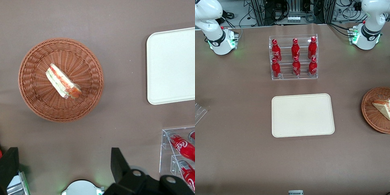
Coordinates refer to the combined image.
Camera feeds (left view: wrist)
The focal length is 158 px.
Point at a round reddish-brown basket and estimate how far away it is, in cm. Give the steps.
Pixel: (36, 95)
Opposite edges: (18, 79), (103, 79)
Apparent size = 103 - 18 = 85 px
True size: about 29.0 cm
Distance = focal length * true size / apparent size = 158 * 29.0 / 85 = 53.9 cm
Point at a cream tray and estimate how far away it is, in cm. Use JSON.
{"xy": [178, 64], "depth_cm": 57.9}
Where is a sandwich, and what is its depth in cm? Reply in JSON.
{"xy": [62, 81], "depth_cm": 49.4}
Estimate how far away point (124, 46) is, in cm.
56.2
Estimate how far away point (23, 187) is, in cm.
67.5
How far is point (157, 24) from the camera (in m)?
0.542
